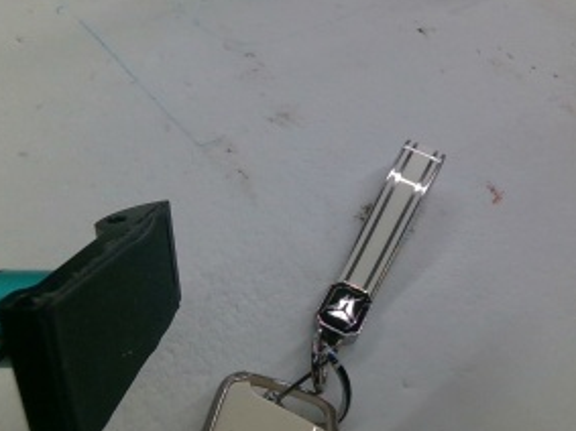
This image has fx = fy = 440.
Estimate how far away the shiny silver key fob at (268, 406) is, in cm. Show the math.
Actual size ≈ 3.4 cm
Opposite edges: (212, 406), (330, 406)
Size in the image = 330 − 212 = 118 px
Distance from the camera = focal length × actual size / size in the image = 440 × 3.4 / 118 = 12.7 cm
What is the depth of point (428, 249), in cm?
18.2
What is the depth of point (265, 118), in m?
0.220
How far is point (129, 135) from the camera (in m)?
0.203
